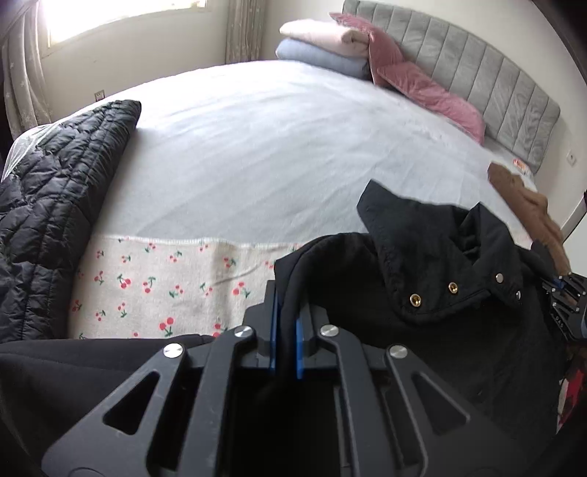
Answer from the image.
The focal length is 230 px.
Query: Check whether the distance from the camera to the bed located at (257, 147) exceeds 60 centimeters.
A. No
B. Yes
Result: A
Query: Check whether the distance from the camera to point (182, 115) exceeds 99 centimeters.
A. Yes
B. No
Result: B
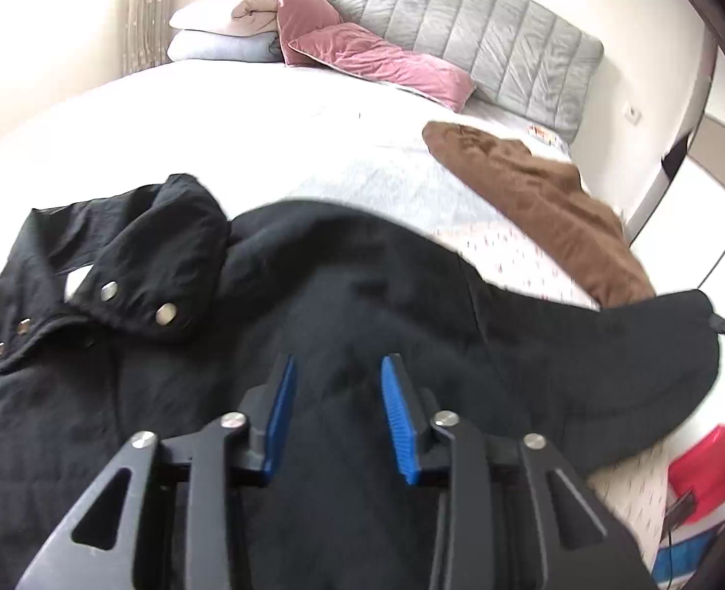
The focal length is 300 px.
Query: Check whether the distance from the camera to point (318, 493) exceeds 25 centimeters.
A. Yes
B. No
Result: B
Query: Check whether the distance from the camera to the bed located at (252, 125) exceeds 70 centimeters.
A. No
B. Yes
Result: A
